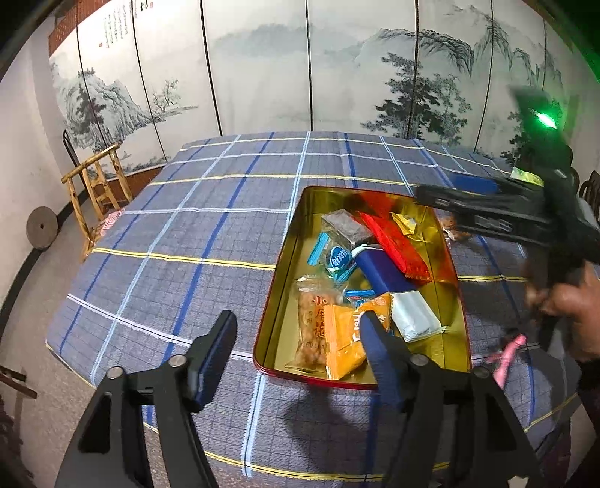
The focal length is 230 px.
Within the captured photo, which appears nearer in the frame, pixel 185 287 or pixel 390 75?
pixel 185 287

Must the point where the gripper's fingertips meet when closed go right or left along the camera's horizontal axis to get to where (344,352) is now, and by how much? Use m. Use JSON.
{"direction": "right", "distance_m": 0.037}

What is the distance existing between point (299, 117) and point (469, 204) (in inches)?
43.86

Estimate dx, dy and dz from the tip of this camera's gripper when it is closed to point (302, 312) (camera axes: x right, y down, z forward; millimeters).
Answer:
(4, 18, 78)

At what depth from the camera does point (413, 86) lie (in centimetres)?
78.0

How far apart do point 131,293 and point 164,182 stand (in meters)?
0.316

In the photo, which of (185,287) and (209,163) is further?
(209,163)

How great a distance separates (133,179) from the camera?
137.3 cm

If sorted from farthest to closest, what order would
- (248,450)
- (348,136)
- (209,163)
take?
(348,136) → (209,163) → (248,450)

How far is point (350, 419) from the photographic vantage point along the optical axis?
156 mm

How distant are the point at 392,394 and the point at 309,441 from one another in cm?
13.3

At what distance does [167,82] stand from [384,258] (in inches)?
55.88

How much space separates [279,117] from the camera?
1018 mm

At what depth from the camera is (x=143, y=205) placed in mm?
401

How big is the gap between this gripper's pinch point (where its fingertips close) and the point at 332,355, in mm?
74

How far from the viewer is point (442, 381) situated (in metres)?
0.061

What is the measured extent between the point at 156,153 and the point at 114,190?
1.973 ft

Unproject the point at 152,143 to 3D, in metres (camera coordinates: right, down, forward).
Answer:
(-0.971, -0.739, 1.174)

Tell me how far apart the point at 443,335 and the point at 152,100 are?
1619 mm

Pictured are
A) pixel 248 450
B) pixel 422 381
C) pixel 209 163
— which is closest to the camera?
pixel 422 381

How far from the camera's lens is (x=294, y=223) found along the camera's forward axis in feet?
0.851

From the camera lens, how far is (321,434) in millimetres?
149

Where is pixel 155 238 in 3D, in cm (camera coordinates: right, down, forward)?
(-23.1, -2.7, 32.2)

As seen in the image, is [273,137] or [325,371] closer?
[325,371]

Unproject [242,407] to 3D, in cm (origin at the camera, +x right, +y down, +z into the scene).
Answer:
(-5.0, 13.4, 16.7)

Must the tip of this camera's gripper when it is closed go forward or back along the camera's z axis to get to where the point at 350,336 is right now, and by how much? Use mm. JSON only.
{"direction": "forward", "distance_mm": 39}

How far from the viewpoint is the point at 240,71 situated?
83.0 cm
